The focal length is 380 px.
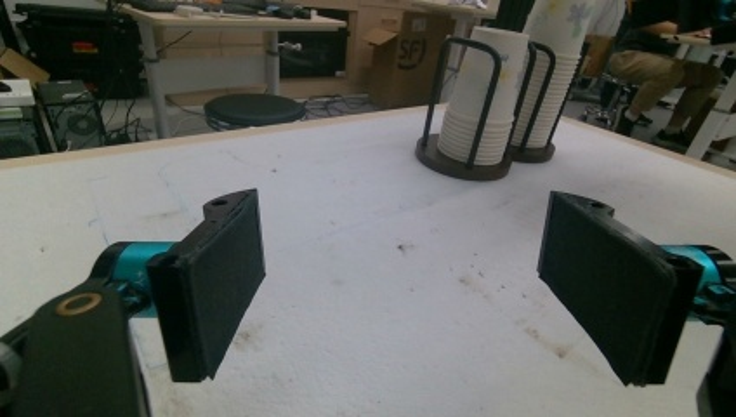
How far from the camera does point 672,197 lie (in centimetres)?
41.5

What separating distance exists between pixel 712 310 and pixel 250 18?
1.67 metres

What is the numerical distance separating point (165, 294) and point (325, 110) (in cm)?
273.5

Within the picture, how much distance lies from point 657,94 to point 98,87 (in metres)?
3.51

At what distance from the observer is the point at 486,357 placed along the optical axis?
0.20 meters

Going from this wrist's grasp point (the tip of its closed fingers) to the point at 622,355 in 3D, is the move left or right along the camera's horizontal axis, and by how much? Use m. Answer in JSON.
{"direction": "right", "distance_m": 0.040}

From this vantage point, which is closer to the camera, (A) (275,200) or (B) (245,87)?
(A) (275,200)

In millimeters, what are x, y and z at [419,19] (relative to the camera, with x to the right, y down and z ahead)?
(349, -1291, 2569)

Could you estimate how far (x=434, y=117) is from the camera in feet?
1.80

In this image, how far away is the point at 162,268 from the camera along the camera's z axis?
67 millimetres

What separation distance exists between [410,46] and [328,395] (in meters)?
2.77

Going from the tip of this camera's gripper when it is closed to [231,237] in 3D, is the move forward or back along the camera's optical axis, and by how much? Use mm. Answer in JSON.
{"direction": "back", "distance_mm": 29}

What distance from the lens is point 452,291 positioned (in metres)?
0.24

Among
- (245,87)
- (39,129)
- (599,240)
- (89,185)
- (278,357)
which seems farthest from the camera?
(245,87)

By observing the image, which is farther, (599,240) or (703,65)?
(703,65)

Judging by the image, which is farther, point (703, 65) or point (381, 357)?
point (703, 65)

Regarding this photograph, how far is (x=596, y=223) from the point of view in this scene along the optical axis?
0.270ft

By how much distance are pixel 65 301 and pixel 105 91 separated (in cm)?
264.4

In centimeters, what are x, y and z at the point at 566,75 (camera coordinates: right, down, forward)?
(22.3, -15.0, 42.1)

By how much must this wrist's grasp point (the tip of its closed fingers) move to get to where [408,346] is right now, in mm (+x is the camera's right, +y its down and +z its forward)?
(12, 67, 88)

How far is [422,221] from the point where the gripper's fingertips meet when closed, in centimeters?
20.3

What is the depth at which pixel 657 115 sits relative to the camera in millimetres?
3149

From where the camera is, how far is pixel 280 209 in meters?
0.31

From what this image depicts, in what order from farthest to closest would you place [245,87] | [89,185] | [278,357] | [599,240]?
1. [245,87]
2. [89,185]
3. [278,357]
4. [599,240]

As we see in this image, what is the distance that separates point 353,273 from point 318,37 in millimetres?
2849

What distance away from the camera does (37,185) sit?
297mm

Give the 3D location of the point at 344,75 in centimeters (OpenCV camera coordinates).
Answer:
(-18.7, -105.1, 297.4)
